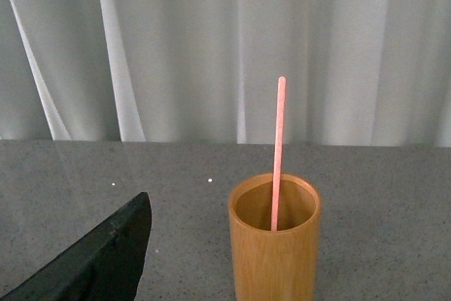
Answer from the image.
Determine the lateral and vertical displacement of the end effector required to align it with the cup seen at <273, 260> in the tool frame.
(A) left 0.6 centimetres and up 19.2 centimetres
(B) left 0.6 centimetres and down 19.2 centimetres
(B)
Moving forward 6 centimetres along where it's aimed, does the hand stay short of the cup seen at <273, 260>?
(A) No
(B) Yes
(B)
